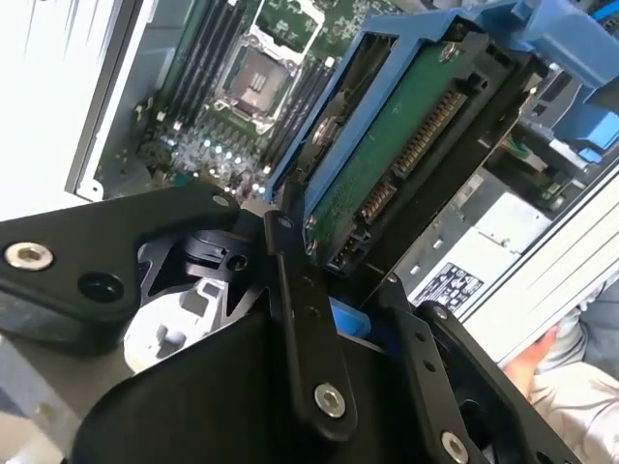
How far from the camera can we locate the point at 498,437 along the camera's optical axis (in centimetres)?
8.8

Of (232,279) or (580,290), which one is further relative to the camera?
(580,290)

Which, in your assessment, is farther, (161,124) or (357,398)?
(161,124)

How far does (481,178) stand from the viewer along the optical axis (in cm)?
39.3

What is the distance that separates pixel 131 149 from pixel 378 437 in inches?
17.29

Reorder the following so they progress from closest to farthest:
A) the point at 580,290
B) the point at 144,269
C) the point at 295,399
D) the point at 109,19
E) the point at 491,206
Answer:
the point at 295,399, the point at 144,269, the point at 109,19, the point at 491,206, the point at 580,290

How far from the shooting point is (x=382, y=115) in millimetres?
121

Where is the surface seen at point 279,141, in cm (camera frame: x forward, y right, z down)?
(47.7, -3.6, -11.0)

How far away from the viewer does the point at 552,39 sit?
0.260 ft

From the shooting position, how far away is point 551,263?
58.0 cm

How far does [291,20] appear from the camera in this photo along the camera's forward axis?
1.348 feet

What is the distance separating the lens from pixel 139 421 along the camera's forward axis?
57mm

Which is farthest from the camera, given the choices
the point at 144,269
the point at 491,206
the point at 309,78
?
the point at 309,78

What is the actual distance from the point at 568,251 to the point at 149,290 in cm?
62.1

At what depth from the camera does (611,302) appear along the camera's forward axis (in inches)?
34.63

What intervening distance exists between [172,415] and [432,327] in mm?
80

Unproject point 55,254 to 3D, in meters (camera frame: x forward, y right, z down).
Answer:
(0.068, -0.045, 0.004)

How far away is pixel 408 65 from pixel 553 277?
61.4 cm

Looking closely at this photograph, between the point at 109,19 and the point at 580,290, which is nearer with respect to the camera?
the point at 109,19

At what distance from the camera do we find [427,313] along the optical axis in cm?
11.7

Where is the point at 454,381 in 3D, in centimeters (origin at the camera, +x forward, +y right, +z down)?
(10.4, 4.0, 4.1)

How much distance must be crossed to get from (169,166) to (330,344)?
0.461 m

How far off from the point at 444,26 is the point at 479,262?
1.068 ft
